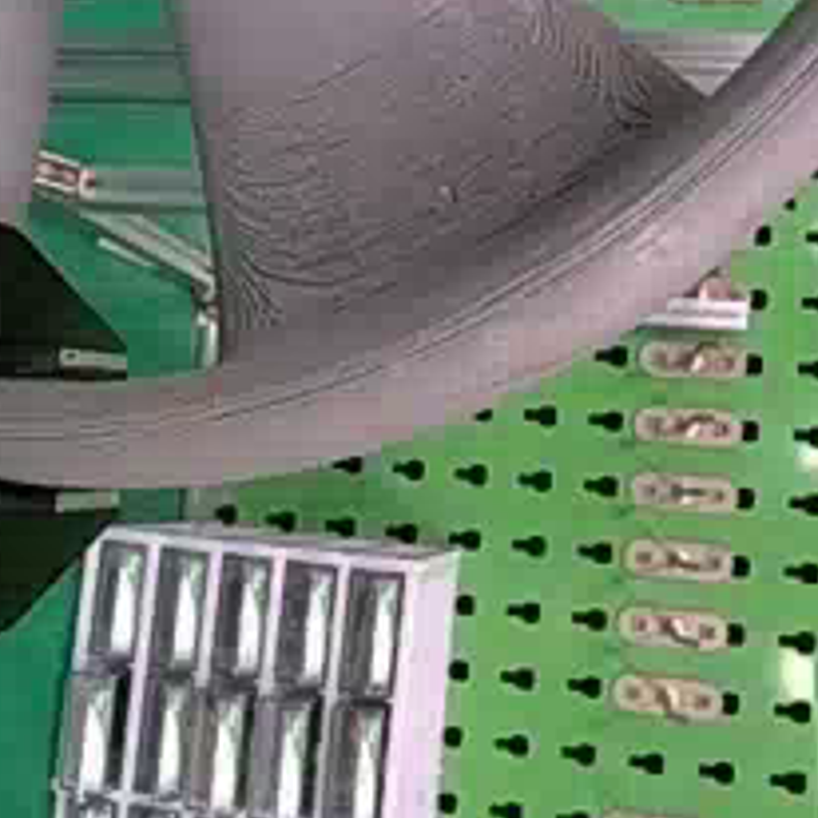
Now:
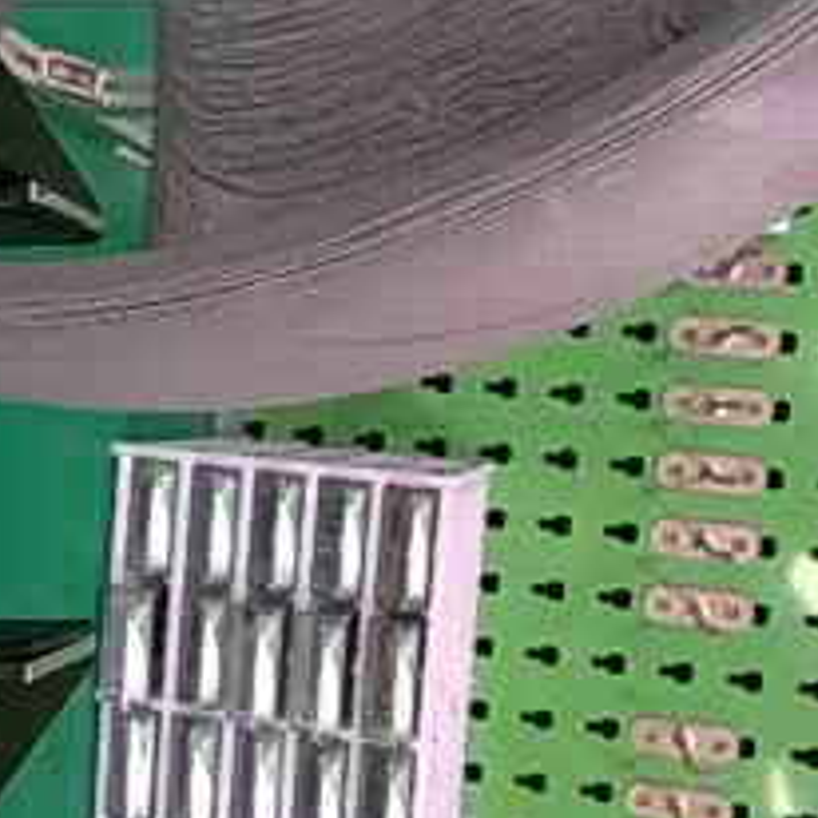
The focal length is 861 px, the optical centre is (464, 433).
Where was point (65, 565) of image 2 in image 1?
[26, 649]
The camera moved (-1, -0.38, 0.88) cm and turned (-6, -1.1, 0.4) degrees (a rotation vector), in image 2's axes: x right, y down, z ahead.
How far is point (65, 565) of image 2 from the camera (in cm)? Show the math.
Same point in image 1: (26, 649)
Lens distortion: small
Without the rotation = (26, 649) rotated by (6, 1.1, -0.4) degrees = (56, 557)
Disparity in x = 56 − 65 = -9 px, too small to triangulate
Estimated depth ≈ 52.3 cm
